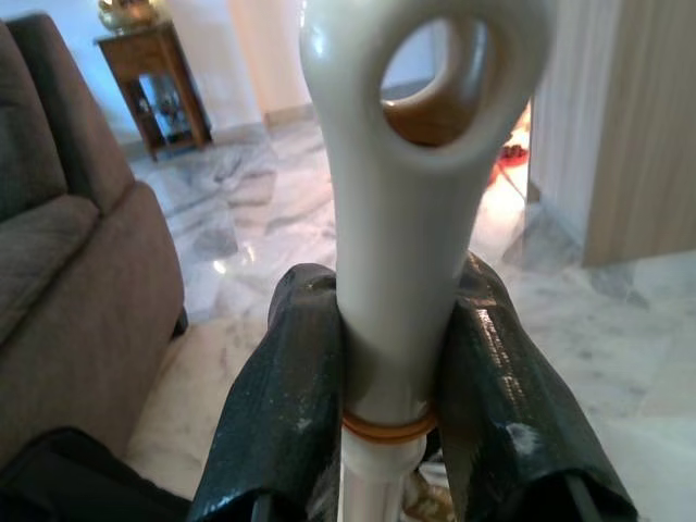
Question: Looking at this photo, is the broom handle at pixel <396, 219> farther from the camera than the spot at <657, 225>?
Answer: nope

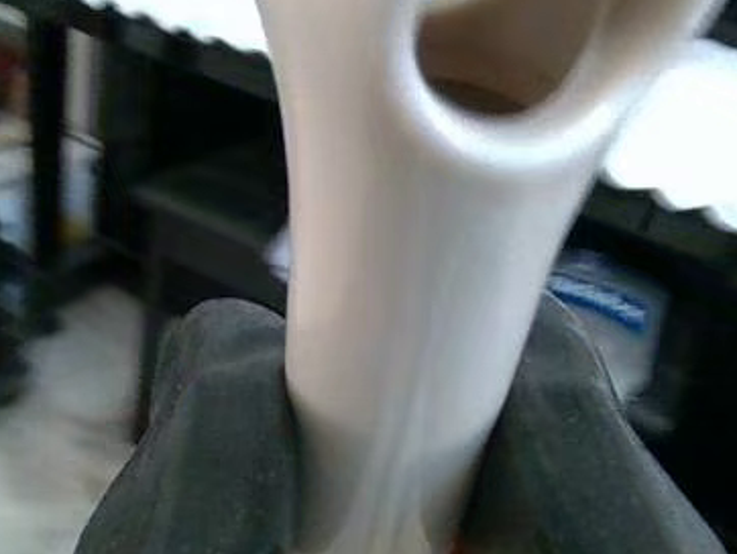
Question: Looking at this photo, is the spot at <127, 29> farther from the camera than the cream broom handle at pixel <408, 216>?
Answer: yep

